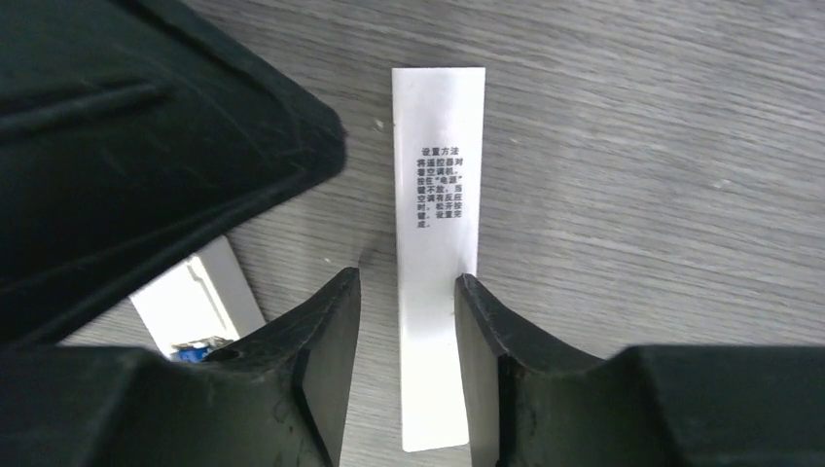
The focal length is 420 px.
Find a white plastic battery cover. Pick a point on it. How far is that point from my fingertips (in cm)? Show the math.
Where the fingertips would meet: at (406, 282), depth ≈ 14.9 cm
White plastic battery cover: at (437, 92), depth ≈ 12.9 cm
Forward = object depth - fingertip depth = 12.9 - 14.9 = -2.0 cm
Right of the fingertips ≈ 1.0 cm
Down from the fingertips ≈ -6.1 cm
Straight-line distance = √(forward² + right² + down²) = √((-2.0)² + 1.0² + (-6.1)²) = 6.5 cm
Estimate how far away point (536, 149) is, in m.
0.140
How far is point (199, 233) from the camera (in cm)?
6.8
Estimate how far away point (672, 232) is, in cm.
14.9
